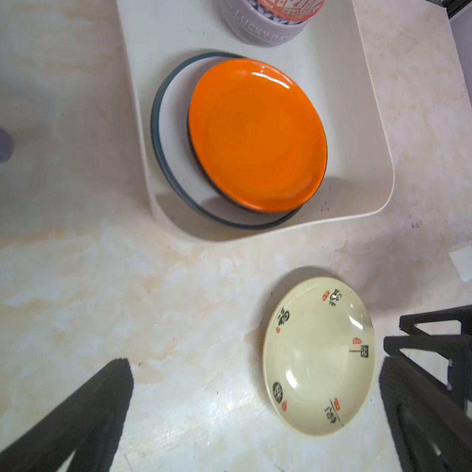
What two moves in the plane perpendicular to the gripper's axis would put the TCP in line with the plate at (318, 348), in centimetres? The gripper should go 7.9 cm right and 16.7 cm down.
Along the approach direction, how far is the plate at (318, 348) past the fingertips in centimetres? Something like 15.2 cm.
